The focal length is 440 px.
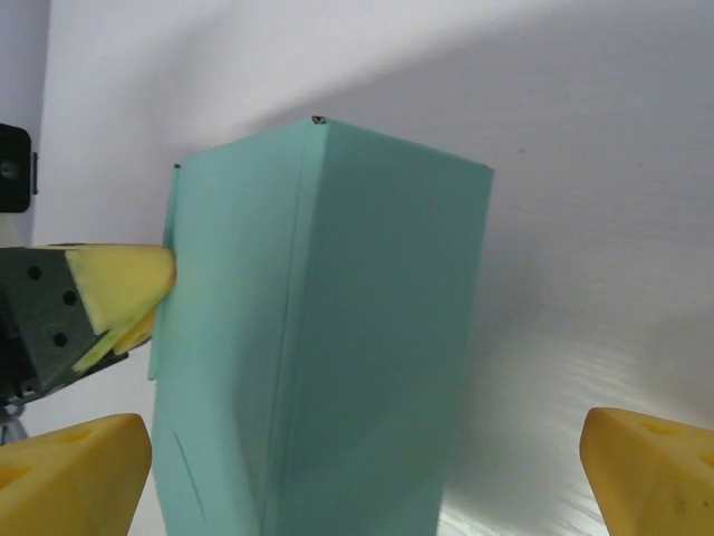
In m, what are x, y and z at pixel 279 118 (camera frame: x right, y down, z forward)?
(-0.037, -0.068, 0.200)

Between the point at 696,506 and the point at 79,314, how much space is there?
0.187m

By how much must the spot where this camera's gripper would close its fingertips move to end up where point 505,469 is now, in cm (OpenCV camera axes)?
(4.1, 2.2, 3.0)

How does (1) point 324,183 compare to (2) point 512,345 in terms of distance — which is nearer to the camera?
(1) point 324,183

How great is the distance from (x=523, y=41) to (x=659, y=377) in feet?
0.320

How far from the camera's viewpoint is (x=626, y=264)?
0.349ft

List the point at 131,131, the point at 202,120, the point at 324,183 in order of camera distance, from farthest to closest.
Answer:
the point at 131,131 > the point at 202,120 > the point at 324,183

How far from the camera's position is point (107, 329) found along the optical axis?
169 millimetres

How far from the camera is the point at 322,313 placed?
74 mm

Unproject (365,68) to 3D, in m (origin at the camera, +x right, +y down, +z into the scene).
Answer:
(0.002, -0.076, 0.167)

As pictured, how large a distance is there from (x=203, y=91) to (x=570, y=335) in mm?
232

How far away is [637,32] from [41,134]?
591 mm

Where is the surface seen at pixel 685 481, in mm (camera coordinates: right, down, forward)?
(50, 33, 66)

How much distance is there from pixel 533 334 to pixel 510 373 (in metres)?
0.013

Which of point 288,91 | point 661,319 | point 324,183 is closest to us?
point 324,183

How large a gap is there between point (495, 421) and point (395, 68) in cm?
12.3

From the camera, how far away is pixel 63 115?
0.442m

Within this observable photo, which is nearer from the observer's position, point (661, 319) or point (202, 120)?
point (661, 319)

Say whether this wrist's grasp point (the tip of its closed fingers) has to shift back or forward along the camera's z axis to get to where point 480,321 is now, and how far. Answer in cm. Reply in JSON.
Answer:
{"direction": "forward", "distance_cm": 3.7}

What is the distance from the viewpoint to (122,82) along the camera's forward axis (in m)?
0.336

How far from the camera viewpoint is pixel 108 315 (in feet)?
0.549

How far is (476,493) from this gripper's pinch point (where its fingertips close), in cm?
5.8

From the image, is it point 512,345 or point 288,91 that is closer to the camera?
point 512,345

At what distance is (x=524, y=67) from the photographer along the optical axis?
0.411 ft

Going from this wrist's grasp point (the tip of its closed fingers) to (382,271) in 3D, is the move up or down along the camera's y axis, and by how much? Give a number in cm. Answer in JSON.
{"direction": "up", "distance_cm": 3.5}

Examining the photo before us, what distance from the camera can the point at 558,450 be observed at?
0.376 ft

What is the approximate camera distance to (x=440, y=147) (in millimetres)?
143
